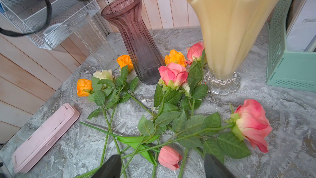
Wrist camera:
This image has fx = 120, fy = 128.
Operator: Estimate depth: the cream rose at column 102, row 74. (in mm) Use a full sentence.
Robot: The range from the camera to the cream rose at column 102, row 74 is 448 mm.
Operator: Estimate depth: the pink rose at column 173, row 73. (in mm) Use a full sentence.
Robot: The range from the camera to the pink rose at column 173, row 73 is 284 mm.
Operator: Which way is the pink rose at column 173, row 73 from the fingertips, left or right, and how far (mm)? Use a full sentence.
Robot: Taken left-right from the claw, the pink rose at column 173, row 73 is located 21 mm to the right.
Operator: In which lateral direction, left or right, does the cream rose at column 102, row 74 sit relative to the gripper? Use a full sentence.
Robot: Relative to my fingers, the cream rose at column 102, row 74 is on my left.
